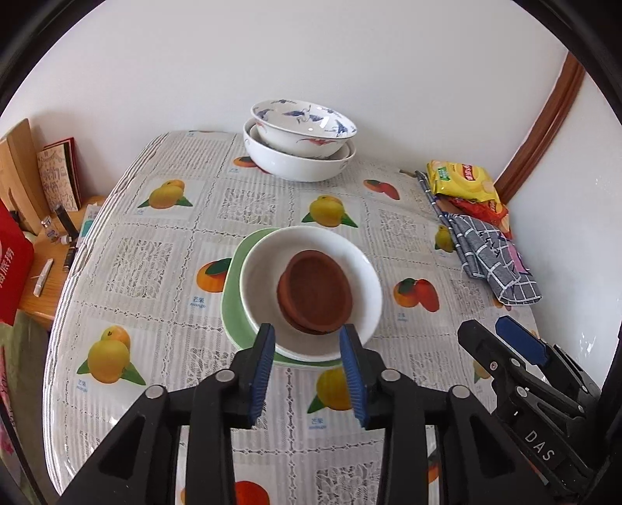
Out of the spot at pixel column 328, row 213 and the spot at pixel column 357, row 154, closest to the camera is the spot at pixel column 328, row 213.
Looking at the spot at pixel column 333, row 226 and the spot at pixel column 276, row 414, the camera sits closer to the spot at pixel column 276, row 414.
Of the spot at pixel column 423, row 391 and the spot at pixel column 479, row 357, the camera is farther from the spot at pixel column 479, row 357.
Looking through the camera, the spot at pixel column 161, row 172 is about 323 mm away.
